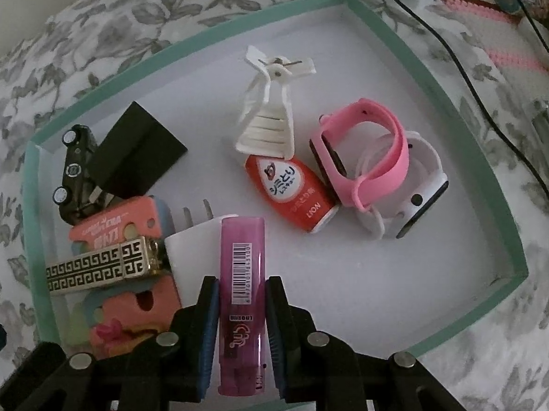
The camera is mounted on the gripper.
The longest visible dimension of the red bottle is 2 inches.
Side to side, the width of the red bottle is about 1 inch.
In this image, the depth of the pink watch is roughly 5 inches.
